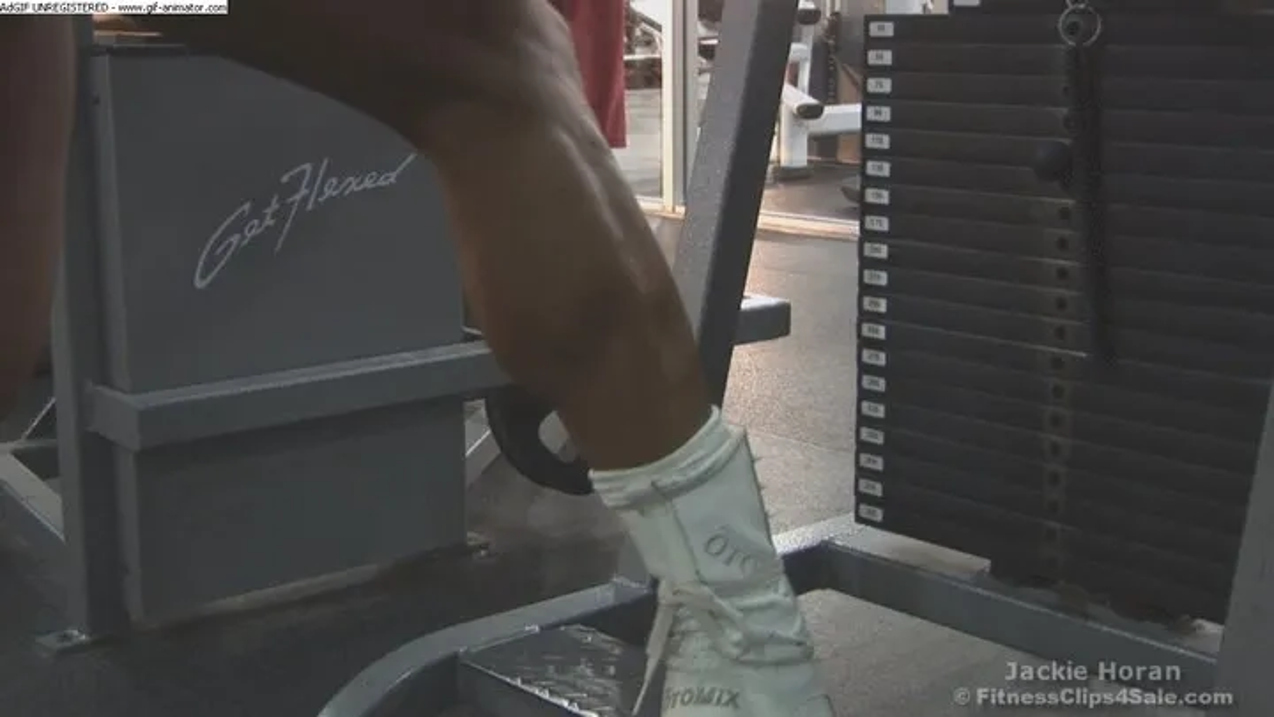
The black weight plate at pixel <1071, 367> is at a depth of 196 centimeters.
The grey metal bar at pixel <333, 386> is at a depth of 234 centimeters.
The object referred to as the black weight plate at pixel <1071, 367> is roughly 33 centimeters long.
